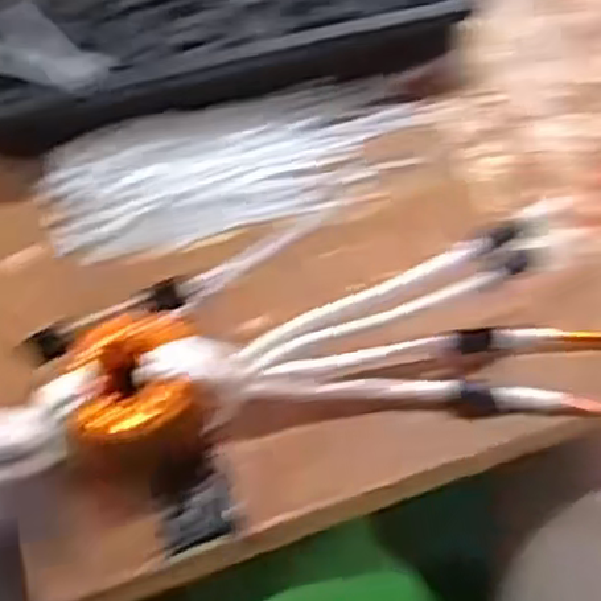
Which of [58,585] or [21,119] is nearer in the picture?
[58,585]

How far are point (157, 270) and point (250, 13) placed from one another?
0.188 m

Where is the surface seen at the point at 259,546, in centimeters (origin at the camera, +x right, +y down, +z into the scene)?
(-2.3, 13.5, 53.5)

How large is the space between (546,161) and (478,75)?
0.078m

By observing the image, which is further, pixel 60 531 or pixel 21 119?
pixel 21 119

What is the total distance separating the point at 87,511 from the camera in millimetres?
504

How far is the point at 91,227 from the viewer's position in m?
0.608

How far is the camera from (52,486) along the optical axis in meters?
0.495

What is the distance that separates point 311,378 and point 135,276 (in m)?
0.143

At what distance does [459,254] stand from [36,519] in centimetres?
25.7

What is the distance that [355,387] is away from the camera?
528mm

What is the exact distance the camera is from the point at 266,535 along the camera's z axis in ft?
1.754

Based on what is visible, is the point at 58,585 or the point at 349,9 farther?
the point at 349,9

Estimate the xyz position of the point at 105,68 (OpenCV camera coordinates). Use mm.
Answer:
(-127, -151, 599)

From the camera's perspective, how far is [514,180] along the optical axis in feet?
1.981

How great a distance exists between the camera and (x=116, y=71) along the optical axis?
0.603 meters

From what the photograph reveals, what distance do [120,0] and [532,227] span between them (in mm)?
337

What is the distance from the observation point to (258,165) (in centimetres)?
61.5

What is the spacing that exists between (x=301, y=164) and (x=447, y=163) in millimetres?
95

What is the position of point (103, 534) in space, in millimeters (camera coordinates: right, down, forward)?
(-103, 121, 507)

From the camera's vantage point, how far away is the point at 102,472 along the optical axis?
1.660 ft
